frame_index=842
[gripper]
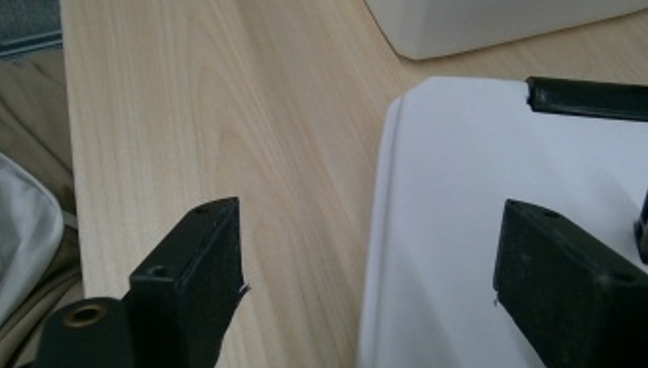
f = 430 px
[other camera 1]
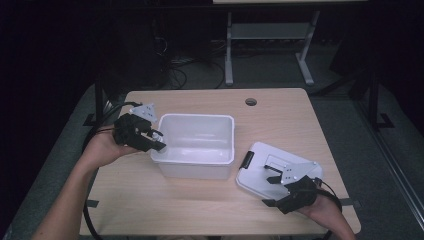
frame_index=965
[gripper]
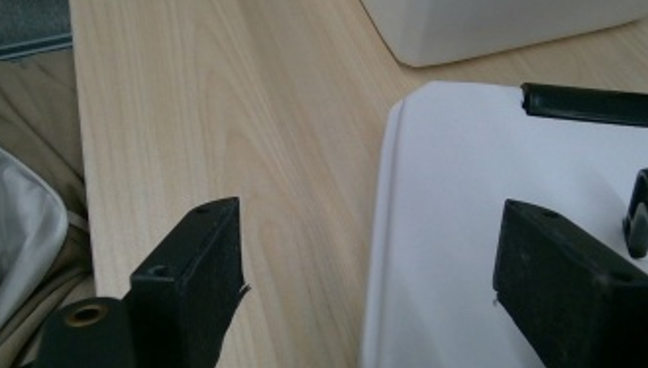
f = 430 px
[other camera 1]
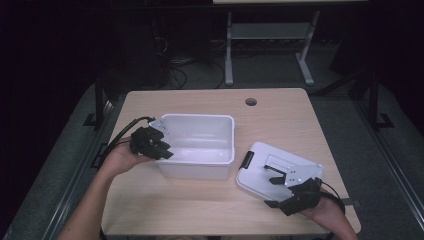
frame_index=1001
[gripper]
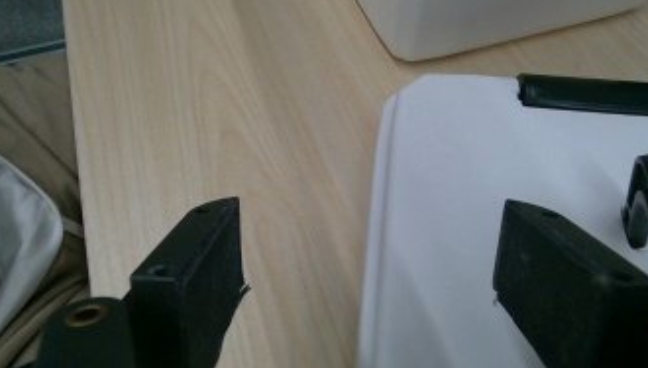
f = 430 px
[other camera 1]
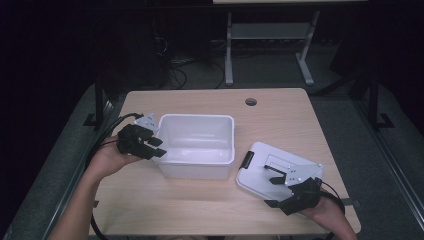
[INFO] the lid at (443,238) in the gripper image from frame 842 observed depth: 14 centimeters.
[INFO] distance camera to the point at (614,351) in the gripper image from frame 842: 7 centimeters.
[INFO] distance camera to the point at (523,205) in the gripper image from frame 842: 9 centimeters.
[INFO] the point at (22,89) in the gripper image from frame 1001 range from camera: 33 centimeters.
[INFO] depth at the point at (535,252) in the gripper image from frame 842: 8 centimeters.
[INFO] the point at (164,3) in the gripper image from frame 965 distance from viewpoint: 26 centimeters.
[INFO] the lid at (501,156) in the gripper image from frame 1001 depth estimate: 17 centimeters.
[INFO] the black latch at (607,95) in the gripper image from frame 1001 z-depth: 18 centimeters.
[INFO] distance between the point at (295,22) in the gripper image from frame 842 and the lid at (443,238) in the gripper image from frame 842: 15 centimeters.
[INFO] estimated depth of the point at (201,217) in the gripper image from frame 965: 9 centimeters.
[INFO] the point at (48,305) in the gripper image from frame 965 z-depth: 25 centimeters.
